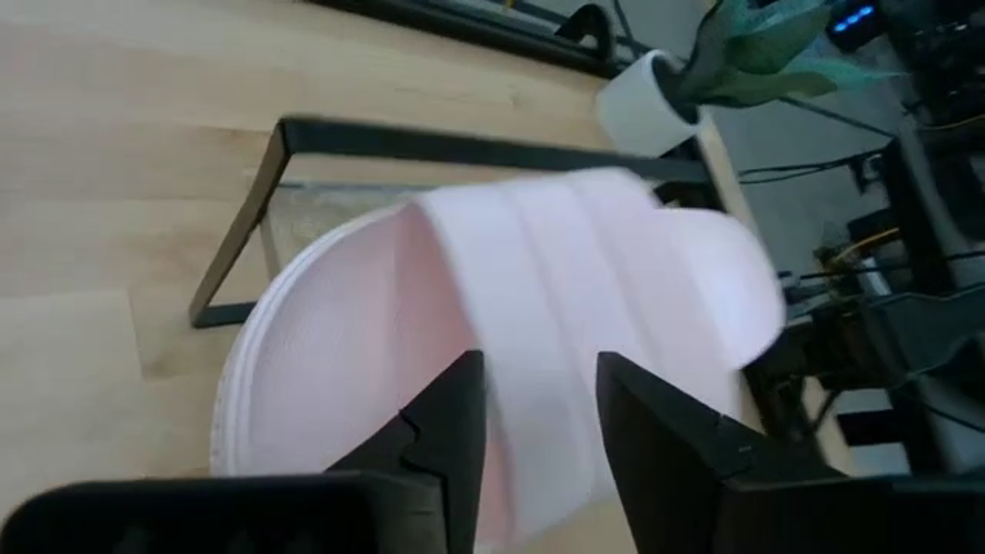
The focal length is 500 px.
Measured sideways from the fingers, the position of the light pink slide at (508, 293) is 0.7 cm left.
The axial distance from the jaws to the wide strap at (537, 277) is 1.9 cm.
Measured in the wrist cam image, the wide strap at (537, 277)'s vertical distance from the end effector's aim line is 1.4 cm up.
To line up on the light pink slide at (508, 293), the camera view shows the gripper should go up.
